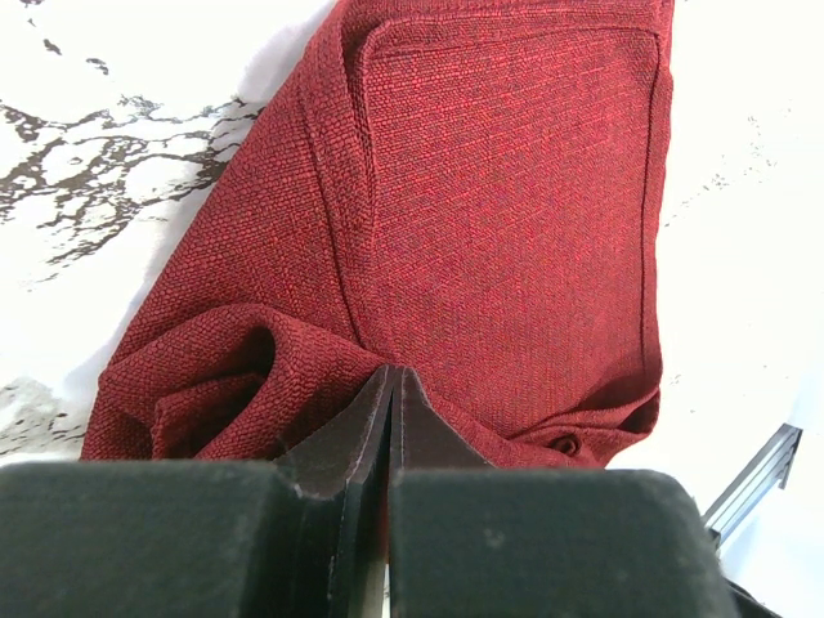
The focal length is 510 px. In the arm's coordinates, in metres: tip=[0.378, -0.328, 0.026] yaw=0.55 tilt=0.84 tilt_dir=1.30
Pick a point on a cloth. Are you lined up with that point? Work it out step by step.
Cloth: pixel (435, 206)
Going straight down, the gripper lands at: (377, 368)
Offset right in the image ~ 0.021 m
Offset up in the image ~ 0.048 m
Image right, in the arm's axes = (cos(yaw), sin(yaw)) = (cos(0.55), sin(0.55)) = (0.853, 0.523)
Image up, in the arm's axes = (-sin(yaw), cos(yaw)) = (-0.523, 0.853)
Move = offset right * image right + offset up * image up = 0.021 * (0.853, 0.523) + 0.048 * (-0.523, 0.853) = (-0.007, 0.052) m
Goal = tip + move = (0.378, -0.328) + (-0.007, 0.052) = (0.371, -0.276) m
Length of the move = sqrt((-0.007)**2 + 0.052**2) = 0.052 m
Lined up (within 0.02 m)? 0.052 >= 0.02, so no
